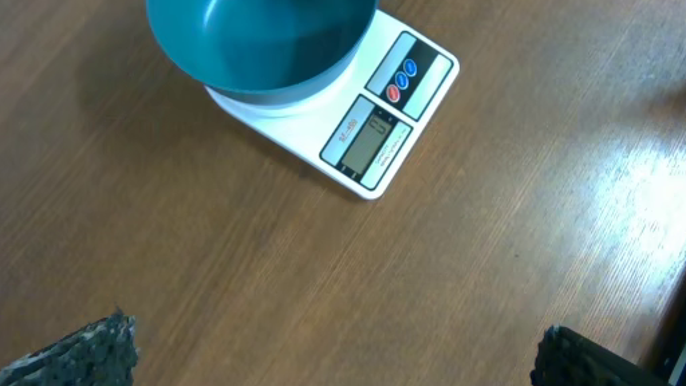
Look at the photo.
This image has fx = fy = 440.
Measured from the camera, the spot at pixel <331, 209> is 37.9 cm away.
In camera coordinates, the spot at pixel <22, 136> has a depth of 40.0 cm.
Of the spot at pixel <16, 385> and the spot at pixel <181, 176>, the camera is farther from the spot at pixel <181, 176>.
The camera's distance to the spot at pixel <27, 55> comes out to 41.8 cm.
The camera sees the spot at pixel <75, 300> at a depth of 36.7 cm.
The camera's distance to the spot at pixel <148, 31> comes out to 42.1 cm.
